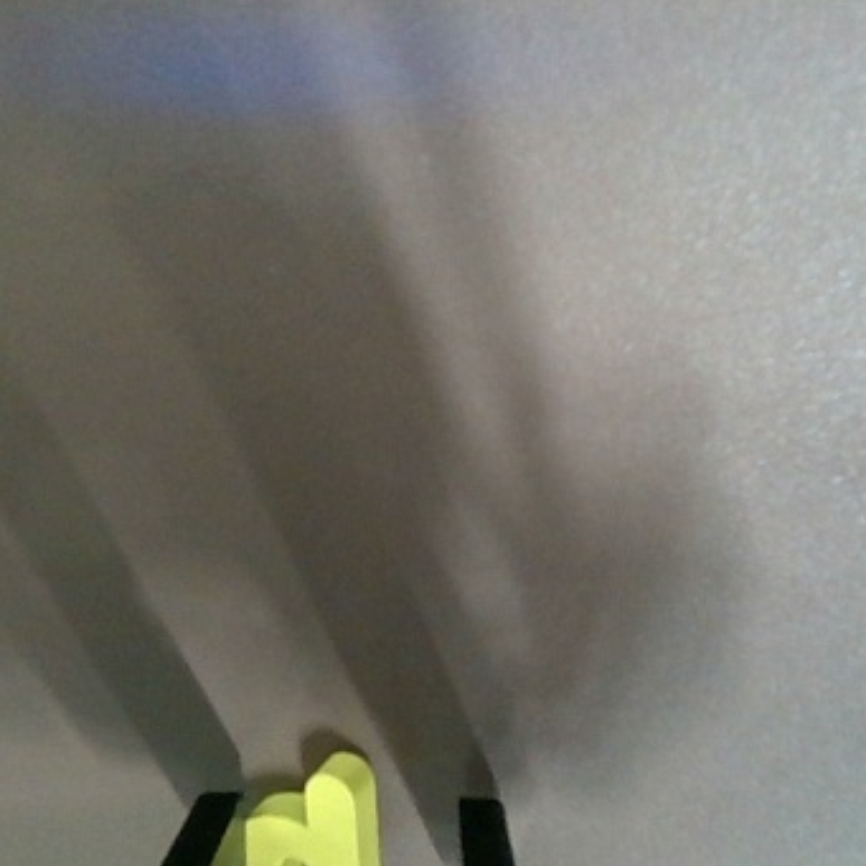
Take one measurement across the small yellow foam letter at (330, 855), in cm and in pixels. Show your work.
Actual size ≈ 2.1 cm
Opposite edges: (247, 855), (379, 855)
Apparent size = 379 - 247 = 132 px
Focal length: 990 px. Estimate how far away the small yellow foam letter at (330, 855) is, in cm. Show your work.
Depth = focal length · actual size / apparent size = 990 · 2.1 / 132 = 15.8 cm
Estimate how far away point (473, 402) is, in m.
0.124
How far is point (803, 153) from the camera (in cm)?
10.5
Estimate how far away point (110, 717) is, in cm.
15.8
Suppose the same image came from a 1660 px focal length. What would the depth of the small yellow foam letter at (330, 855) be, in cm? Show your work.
Depth = focal length · actual size / apparent size = 1660 · 2.1 / 132 = 26.4 cm
